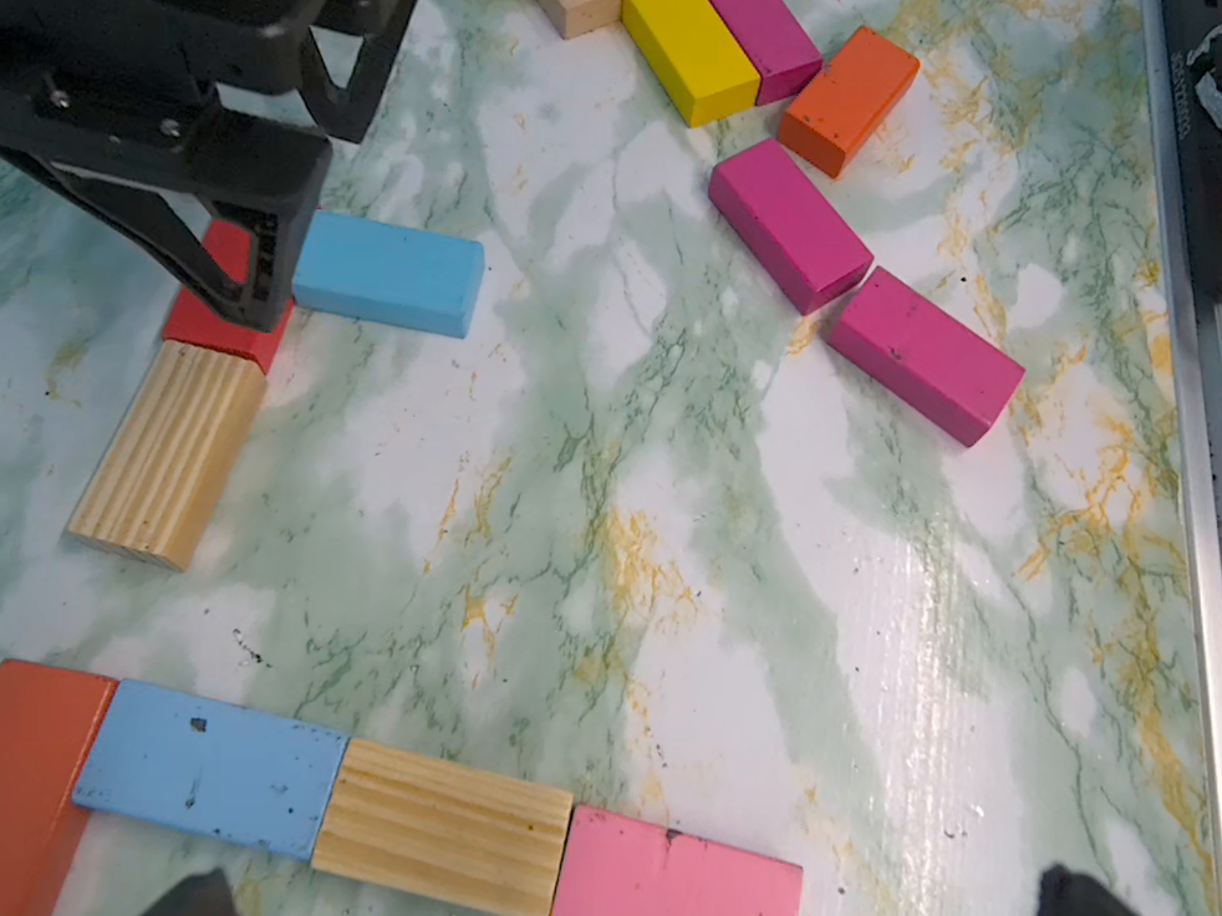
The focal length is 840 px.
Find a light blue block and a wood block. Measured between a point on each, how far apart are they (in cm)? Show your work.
Light blue block: at (219, 769), depth ≈ 20.8 cm
Wood block: at (451, 831), depth ≈ 20.8 cm
Difference across the image ≈ 5.9 cm
Depth difference = 20.8 - 20.8 = 0.0 cm
Distance = √(difference across the image² + depth difference²) = √(5.9² + 0.0²) = 5.9 cm
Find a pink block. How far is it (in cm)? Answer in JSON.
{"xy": [667, 900], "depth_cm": 20.6}
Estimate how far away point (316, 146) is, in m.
0.174
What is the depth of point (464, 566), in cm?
25.0
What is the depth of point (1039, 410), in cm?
29.2
